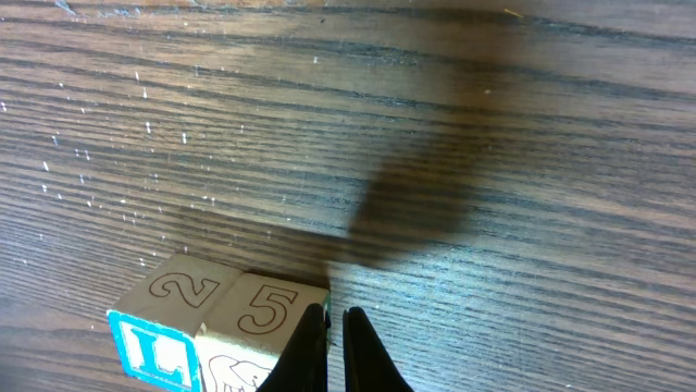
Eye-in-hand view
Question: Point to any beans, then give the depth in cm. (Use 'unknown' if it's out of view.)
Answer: unknown

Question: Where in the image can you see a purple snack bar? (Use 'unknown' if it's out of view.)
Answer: unknown

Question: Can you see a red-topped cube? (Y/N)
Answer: N.

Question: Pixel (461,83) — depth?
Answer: 8.0 centimetres from the camera.

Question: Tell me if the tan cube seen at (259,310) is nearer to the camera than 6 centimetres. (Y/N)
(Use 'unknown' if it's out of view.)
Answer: N.

